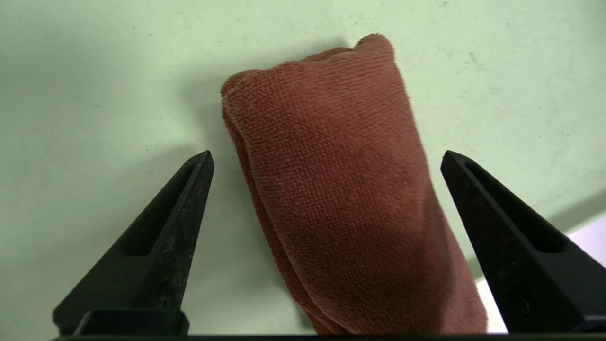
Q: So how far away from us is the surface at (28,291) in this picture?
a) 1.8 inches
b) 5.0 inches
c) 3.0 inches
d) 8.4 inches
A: b
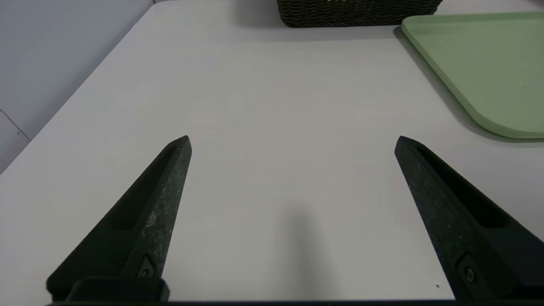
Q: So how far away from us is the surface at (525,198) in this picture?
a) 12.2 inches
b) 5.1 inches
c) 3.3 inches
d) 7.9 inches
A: d
